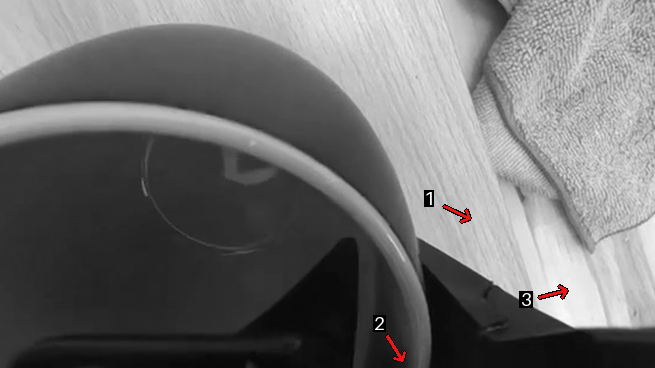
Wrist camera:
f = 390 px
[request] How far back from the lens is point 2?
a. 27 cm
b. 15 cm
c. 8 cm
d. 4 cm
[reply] c.
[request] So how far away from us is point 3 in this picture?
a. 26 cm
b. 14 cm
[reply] a.
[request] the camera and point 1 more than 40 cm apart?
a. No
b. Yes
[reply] a.
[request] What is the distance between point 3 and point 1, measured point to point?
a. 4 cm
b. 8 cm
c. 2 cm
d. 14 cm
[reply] d.
